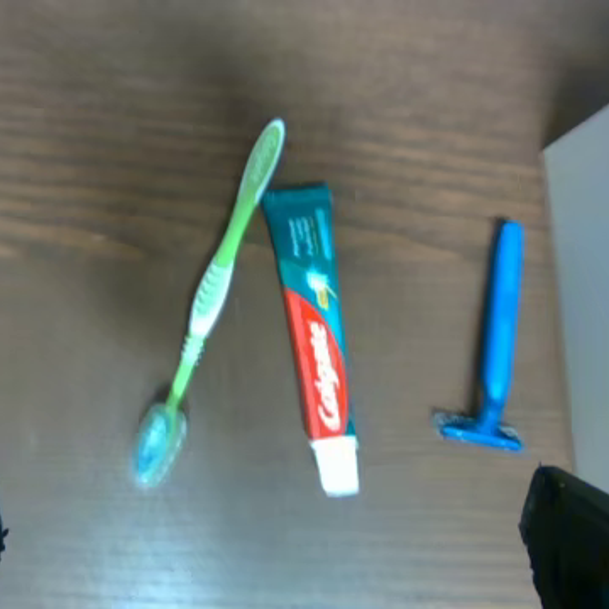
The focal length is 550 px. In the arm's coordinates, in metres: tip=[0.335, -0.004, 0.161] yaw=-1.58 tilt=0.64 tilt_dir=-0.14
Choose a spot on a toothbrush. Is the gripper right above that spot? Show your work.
Toothbrush: pixel (163, 430)
Going straight down, the gripper lands at: (211, 440)
Offset right in the picture ≈ -0.022 m
Offset up in the picture ≈ 0.005 m
Picture right, in the arm's axes = (cos(yaw), sin(yaw)) = (cos(-1.58), sin(-1.58)) = (-0.009, -1.000)
Picture up, in the arm's axes = (-sin(yaw), cos(yaw)) = (1.000, -0.009)
Move = offset right × picture right + offset up × picture up = -0.022 × (-0.009, -1.000) + 0.005 × (1.000, -0.009) = (0.005, 0.022) m
Goal = tip + move = (0.335, -0.004) + (0.005, 0.022) = (0.340, 0.018) m
Distance to move = √(0.005² + 0.022²) = 0.023 m
Lined up (within 0.02 m)? 0.023 ≥ 0.02, so no
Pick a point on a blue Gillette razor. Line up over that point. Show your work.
Blue Gillette razor: pixel (481, 430)
Going straight down, the gripper lands at: (211, 440)
Offset right in the picture ≈ 0.127 m
Offset up in the picture ≈ 0.005 m
Picture right, in the arm's axes = (cos(yaw), sin(yaw)) = (cos(-1.58), sin(-1.58)) = (-0.009, -1.000)
Picture up, in the arm's axes = (-sin(yaw), cos(yaw)) = (1.000, -0.009)
Move = offset right × picture right + offset up × picture up = 0.127 × (-0.009, -1.000) + 0.005 × (1.000, -0.009) = (0.004, -0.127) m
Goal = tip + move = (0.335, -0.004) + (0.004, -0.127) = (0.339, -0.131) m
Distance to move = √(0.004² + (-0.127)²) = 0.127 m
Lined up before the move (within 0.02 m)? 0.127 ≥ 0.02, so no
